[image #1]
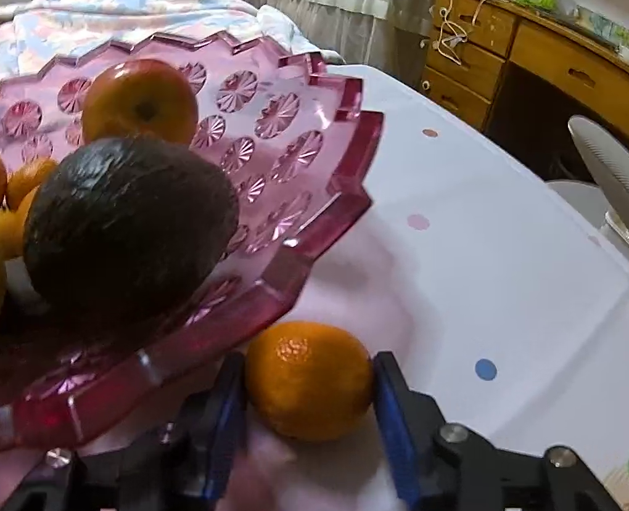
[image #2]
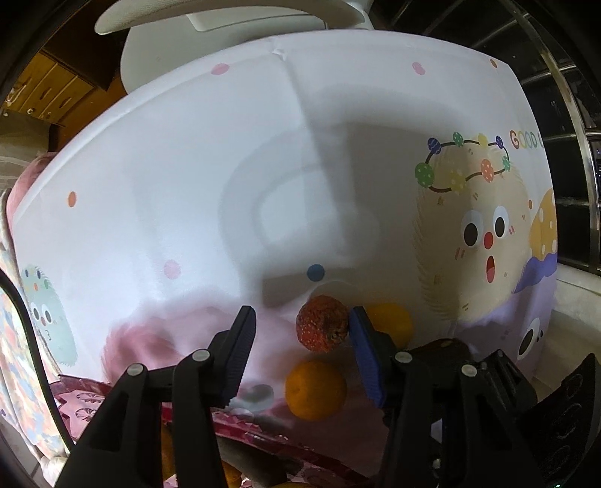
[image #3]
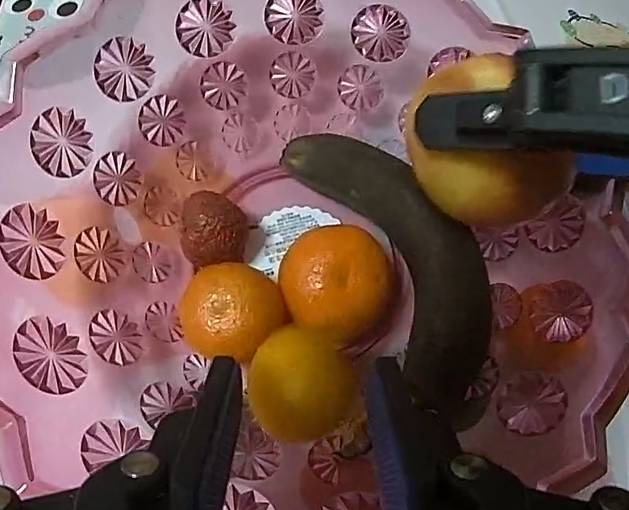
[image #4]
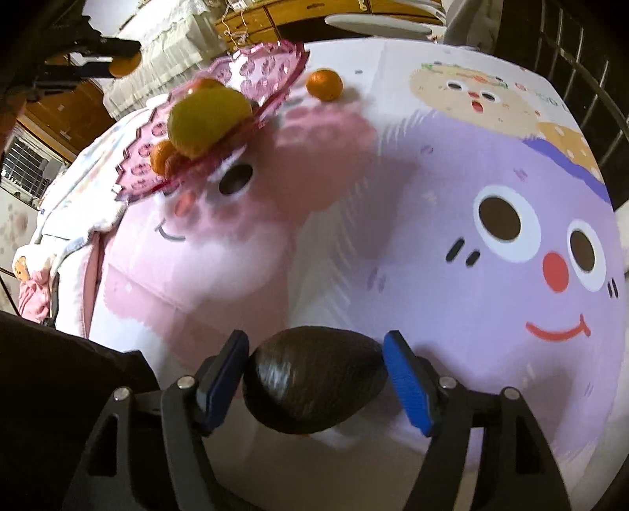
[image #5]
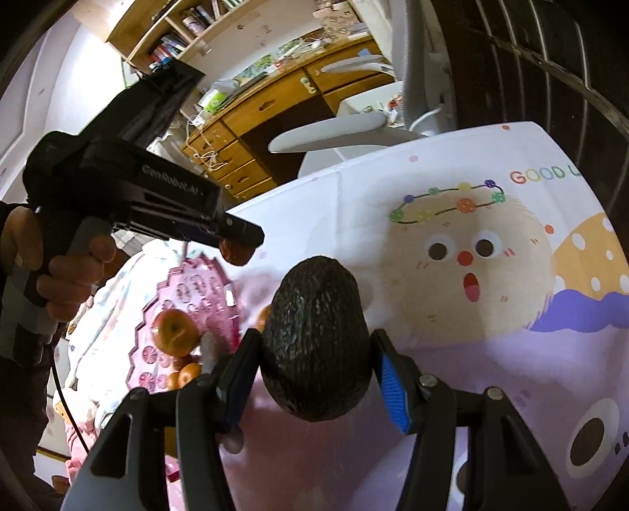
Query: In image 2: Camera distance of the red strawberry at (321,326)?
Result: 121 mm
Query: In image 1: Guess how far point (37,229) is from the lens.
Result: 77 mm
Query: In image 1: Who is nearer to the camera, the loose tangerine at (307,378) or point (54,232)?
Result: point (54,232)
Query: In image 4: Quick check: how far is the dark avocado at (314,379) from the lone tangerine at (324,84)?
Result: 269 mm
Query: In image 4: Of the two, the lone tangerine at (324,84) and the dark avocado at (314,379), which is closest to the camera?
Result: the dark avocado
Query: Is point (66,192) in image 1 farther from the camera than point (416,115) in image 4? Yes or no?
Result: no
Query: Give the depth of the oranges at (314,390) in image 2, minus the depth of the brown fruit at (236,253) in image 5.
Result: -66 mm
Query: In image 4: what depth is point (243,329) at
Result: 176 mm
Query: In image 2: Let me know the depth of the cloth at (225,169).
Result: 123 mm
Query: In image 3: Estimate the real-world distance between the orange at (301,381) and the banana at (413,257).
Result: 74 mm
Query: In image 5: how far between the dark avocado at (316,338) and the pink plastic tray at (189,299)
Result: 281 mm
